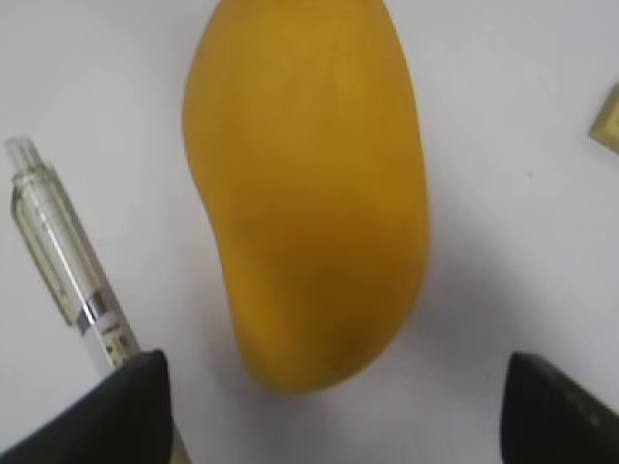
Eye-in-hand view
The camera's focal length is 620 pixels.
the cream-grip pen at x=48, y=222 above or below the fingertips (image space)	Above.
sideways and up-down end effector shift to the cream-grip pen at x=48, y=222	Left by 8.5 centimeters, up by 1.1 centimeters.
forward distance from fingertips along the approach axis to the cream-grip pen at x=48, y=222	7.6 centimeters.
